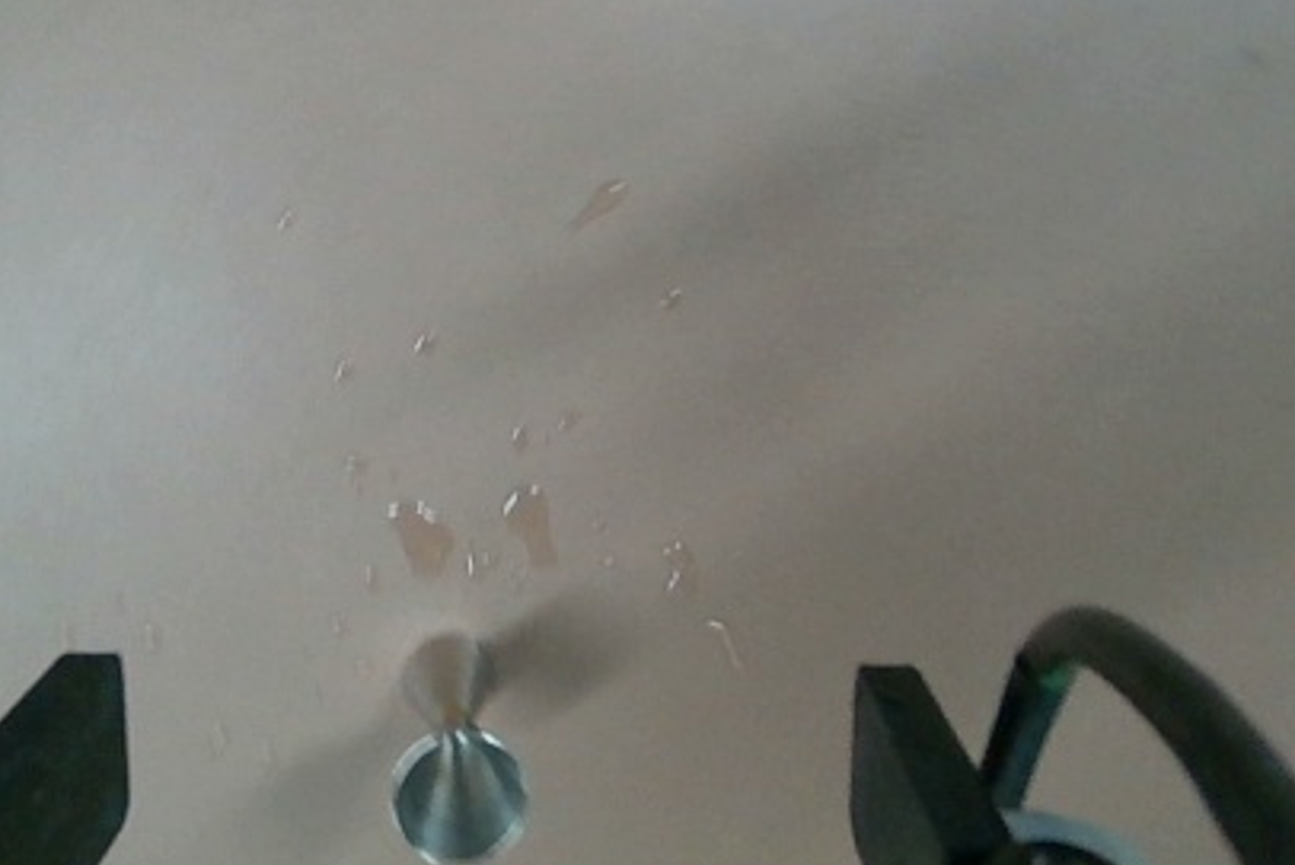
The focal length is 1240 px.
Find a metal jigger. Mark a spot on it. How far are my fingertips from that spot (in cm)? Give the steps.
Where the fingertips would meet: pixel (490, 727), depth ≈ 16.4 cm
Metal jigger: pixel (464, 802), depth ≈ 45.2 cm
Forward = object depth - fingertip depth = 45.2 - 16.4 = 28.8 cm
Right of the fingertips ≈ -2.8 cm
Down from the fingertips ≈ 13.7 cm
Total distance = √(forward² + right² + down²) = √(28.8² + (-2.8)² + 13.7²) = 32.0 cm
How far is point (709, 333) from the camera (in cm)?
56.2
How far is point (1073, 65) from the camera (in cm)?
58.2
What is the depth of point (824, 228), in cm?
56.8
